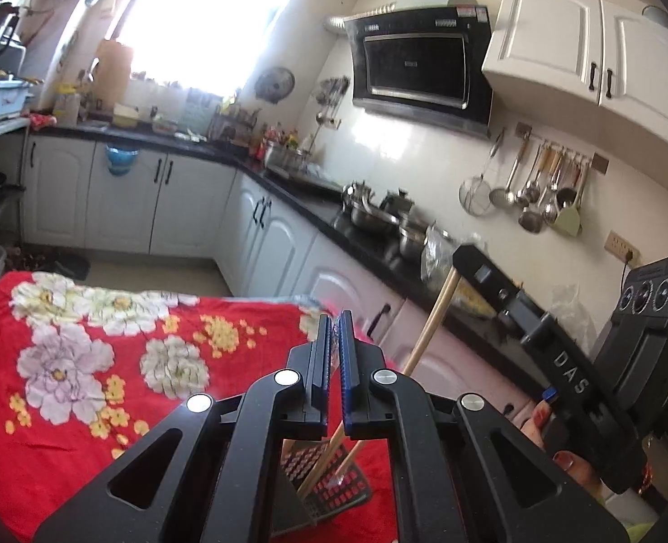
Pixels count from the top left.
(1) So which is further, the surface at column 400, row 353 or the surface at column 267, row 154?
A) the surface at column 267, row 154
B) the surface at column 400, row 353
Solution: A)
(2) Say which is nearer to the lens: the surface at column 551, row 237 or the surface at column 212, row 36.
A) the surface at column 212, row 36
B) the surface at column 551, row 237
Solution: B)
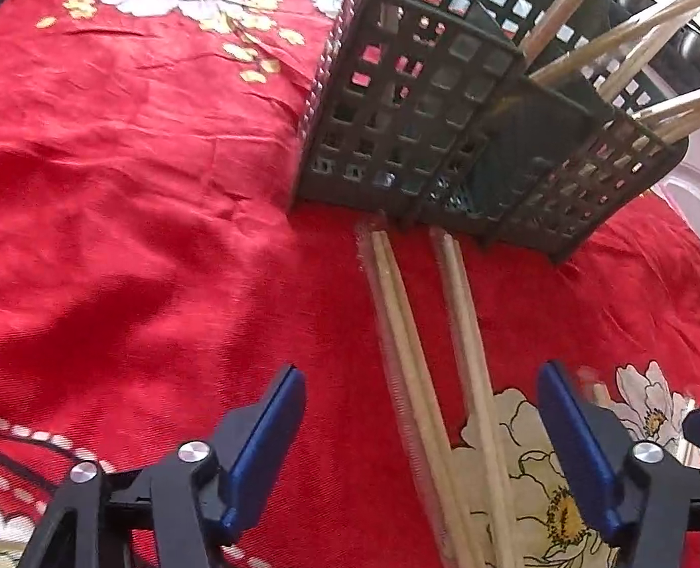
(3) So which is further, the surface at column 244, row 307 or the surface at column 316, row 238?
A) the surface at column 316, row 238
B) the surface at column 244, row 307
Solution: A)
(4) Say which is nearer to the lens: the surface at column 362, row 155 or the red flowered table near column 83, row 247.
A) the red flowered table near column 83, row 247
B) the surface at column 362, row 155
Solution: A)
